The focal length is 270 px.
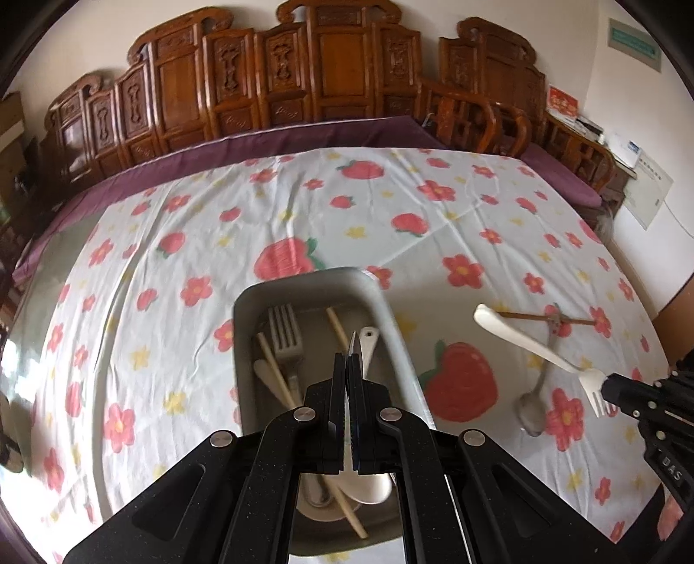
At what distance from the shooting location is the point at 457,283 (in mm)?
292

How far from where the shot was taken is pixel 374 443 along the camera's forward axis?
0.236 ft

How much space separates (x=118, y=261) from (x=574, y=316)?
2.266ft

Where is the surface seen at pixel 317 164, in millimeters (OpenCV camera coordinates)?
(-55, -245, 456)

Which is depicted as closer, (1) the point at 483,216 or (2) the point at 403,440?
(2) the point at 403,440

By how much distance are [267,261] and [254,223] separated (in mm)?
83

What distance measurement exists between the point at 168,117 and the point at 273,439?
133.0 centimetres

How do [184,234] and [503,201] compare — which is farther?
[503,201]

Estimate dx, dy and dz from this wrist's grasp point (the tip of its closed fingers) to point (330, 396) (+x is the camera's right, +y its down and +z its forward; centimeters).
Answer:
(-0.5, 0.2, -3.8)

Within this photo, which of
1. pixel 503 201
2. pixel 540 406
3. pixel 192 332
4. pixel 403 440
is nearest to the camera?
pixel 403 440

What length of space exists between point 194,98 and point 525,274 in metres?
1.284

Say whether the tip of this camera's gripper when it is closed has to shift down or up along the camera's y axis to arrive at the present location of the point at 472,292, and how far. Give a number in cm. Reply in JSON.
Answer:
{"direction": "up", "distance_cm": 3.8}

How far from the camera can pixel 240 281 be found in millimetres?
289

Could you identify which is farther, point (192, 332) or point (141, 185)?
point (141, 185)

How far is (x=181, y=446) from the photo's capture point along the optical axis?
178 mm

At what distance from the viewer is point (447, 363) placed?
0.234 metres

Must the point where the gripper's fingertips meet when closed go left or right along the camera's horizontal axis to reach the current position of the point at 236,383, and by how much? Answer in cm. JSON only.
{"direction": "left", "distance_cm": 7.5}

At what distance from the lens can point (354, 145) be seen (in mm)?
766

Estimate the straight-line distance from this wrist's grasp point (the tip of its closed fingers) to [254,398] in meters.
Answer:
0.112

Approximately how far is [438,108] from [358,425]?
1089 millimetres

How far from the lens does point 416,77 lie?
847mm

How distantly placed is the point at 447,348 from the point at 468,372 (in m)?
0.031

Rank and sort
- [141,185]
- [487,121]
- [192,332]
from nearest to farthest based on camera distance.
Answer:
[192,332]
[487,121]
[141,185]

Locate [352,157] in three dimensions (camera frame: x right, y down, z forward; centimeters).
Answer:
(1.2, -27.0, 47.5)

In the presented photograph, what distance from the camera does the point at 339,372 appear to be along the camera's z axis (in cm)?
10.7

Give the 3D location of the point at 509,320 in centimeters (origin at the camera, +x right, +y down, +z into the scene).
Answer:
(18.4, 2.9, 26.1)

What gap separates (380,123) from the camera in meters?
0.906
